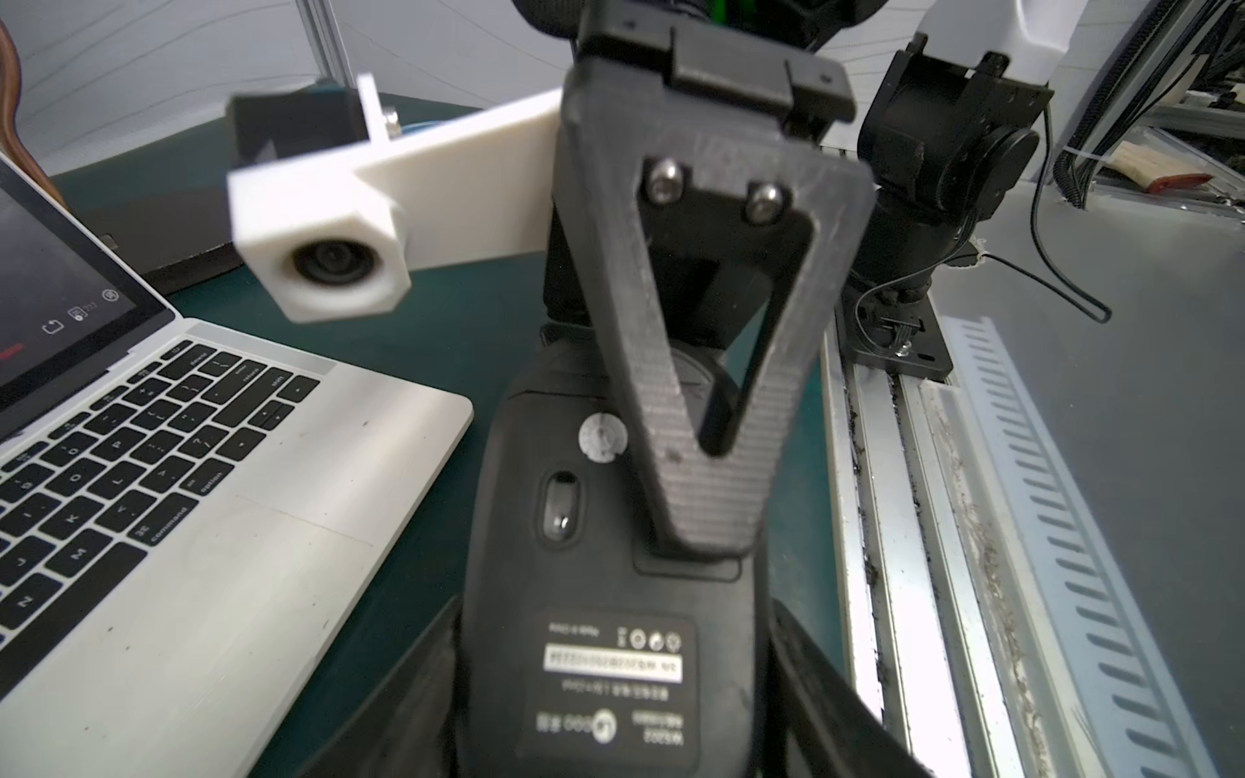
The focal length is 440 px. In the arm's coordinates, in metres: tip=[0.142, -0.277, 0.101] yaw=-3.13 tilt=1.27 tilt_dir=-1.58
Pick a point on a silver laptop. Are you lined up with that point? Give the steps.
Silver laptop: pixel (201, 574)
Going straight down, the gripper lands at: (616, 624)
Offset right in the picture ~ -0.165 m
Offset up in the picture ~ 0.043 m
Picture right, in the arm's axes = (cos(yaw), sin(yaw)) = (cos(-3.13), sin(-3.13)) = (-1.000, -0.012)
Picture up, in the arm's axes = (-sin(yaw), cos(yaw)) = (0.012, -1.000)
Move = offset right * picture right + offset up * picture up = -0.165 * (-1.000, -0.012) + 0.043 * (0.012, -1.000) = (0.166, -0.041) m
New position = tip + move = (0.142, -0.277) + (0.166, -0.041) = (0.308, -0.318) m
Distance to move = sqrt(0.166**2 + (-0.041)**2) = 0.171 m
Lined up (within 0.02 m)? 0.171 >= 0.02, so no
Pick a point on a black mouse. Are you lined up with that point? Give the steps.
Black mouse: pixel (512, 574)
Going straight down, the gripper lands at: (616, 624)
Offset right in the picture ~ -0.020 m
Offset up in the picture ~ 0.000 m
Picture right, in the arm's axes = (cos(yaw), sin(yaw)) = (cos(-3.13), sin(-3.13)) = (-1.000, -0.012)
Picture up, in the arm's axes = (-sin(yaw), cos(yaw)) = (0.012, -1.000)
Move = offset right * picture right + offset up * picture up = -0.020 * (-1.000, -0.012) + 0.000 * (0.012, -1.000) = (0.020, 0.000) m
New position = tip + move = (0.142, -0.277) + (0.020, 0.000) = (0.162, -0.277) m
Distance to move = sqrt(0.020**2 + 0.000**2) = 0.02000 m
Lined up (within 0.02 m)? 0.02000 >= 0.02, so no
